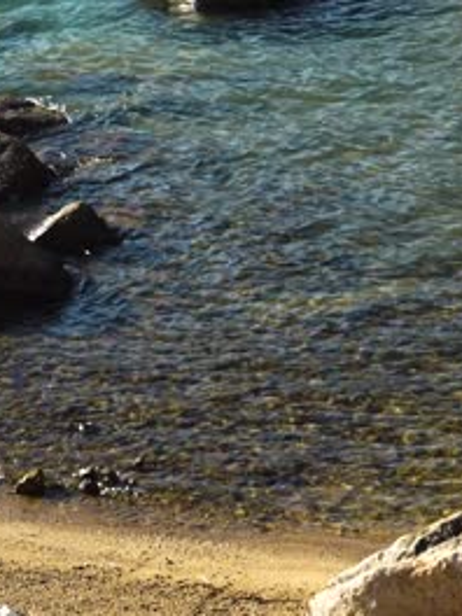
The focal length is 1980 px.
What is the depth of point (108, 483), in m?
10.789
